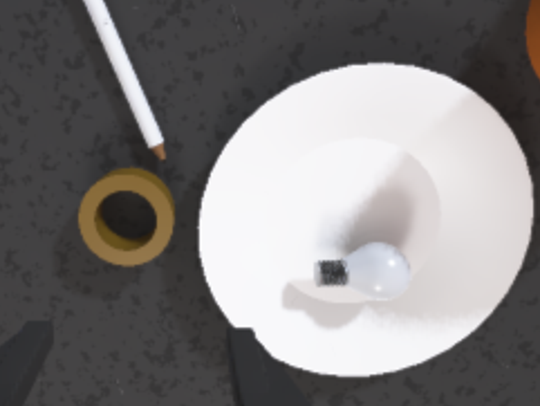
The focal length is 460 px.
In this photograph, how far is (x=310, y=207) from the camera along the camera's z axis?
252mm

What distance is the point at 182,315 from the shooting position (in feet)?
0.853

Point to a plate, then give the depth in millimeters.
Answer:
(352, 194), 254 millimeters

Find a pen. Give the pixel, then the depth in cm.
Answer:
(106, 32), 20.8 cm

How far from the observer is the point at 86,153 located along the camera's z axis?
0.228 m

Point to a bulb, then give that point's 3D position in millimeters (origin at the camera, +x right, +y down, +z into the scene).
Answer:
(368, 272), at (44, 34, 238)

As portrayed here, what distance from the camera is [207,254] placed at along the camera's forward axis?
0.766ft

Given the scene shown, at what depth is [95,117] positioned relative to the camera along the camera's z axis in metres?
0.224

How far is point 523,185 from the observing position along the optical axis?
0.251 metres
